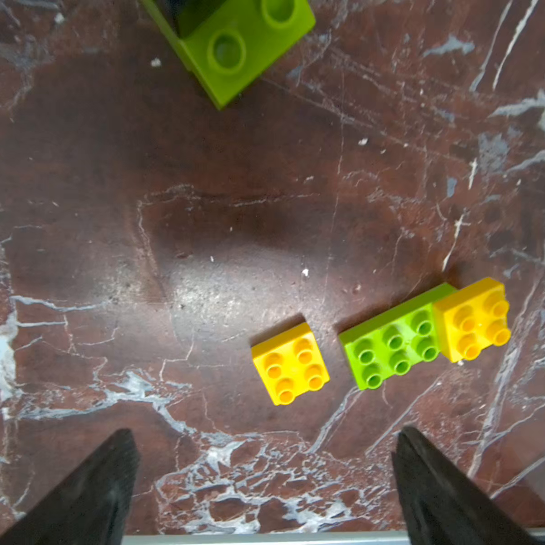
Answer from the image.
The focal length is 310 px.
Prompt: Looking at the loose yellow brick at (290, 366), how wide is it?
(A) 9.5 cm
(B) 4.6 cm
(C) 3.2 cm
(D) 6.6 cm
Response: (C)

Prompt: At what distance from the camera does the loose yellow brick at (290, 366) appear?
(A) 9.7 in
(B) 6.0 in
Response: (B)

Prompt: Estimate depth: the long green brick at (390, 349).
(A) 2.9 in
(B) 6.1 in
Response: (B)

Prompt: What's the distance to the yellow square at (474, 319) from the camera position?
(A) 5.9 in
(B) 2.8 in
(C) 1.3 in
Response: (A)

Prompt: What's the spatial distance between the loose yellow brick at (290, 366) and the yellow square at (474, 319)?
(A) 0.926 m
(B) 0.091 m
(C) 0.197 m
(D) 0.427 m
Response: (B)

